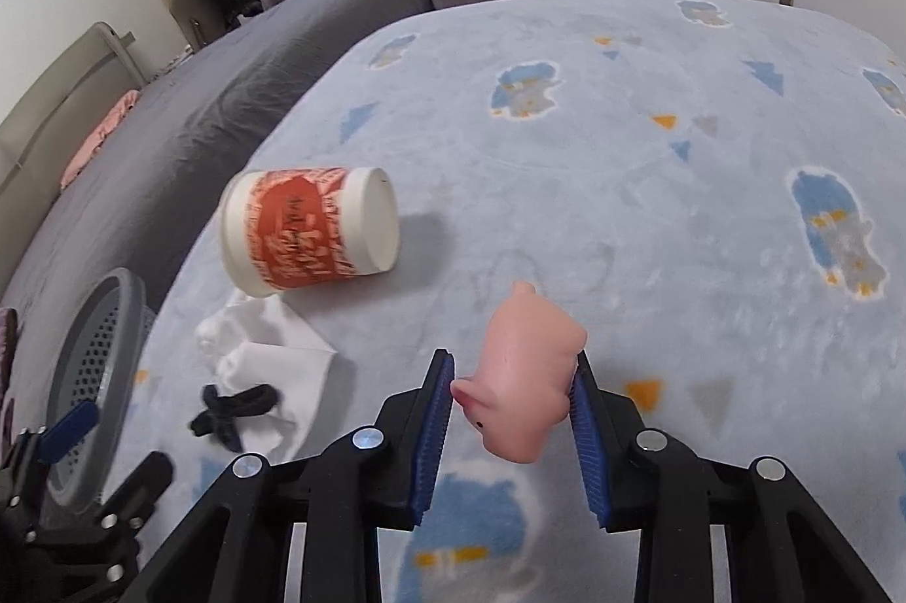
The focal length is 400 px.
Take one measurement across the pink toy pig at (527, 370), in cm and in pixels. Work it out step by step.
Real size ≈ 4.6 cm
Opposite edges: (483, 445), (563, 310)
Size in the image = √((563 − 483)² + (445 − 310)²) = 157 px
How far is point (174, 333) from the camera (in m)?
0.220
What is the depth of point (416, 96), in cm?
31.2
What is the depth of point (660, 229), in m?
0.185
